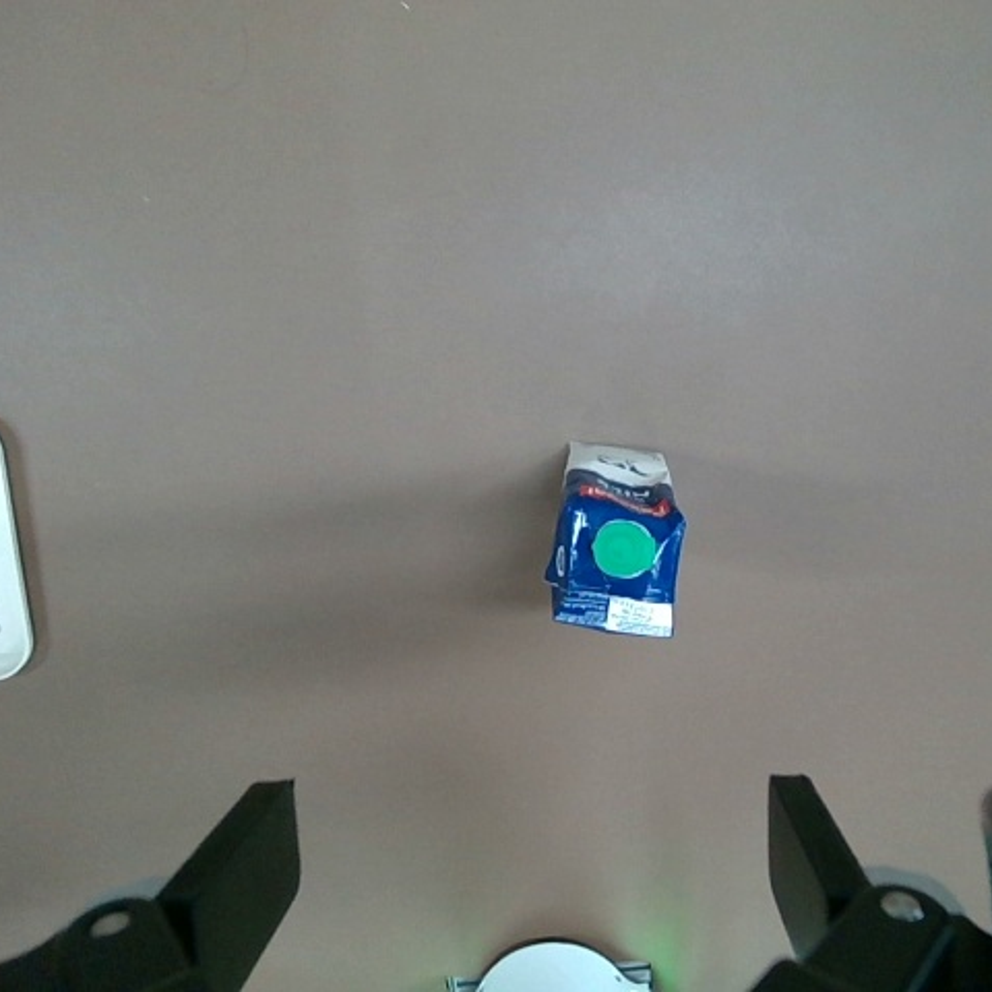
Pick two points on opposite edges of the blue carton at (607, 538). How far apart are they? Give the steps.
Physical span: about 7.1 cm
Opposite edges: (557, 532), (680, 547)
Span in the image = sqrt((680 - 557)^2 + (547 - 532)^2) = 124 px
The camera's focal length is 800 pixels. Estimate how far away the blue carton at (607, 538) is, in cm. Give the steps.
Distance = focal length * physical span / span in the image = 800 * 7.1 / 124 = 45.8 cm
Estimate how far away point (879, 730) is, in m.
0.695
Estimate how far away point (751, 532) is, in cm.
65.7
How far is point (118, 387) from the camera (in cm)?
62.0
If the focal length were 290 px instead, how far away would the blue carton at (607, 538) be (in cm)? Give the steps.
Distance = focal length * physical span / span in the image = 290 * 7.1 / 124 = 16.6 cm
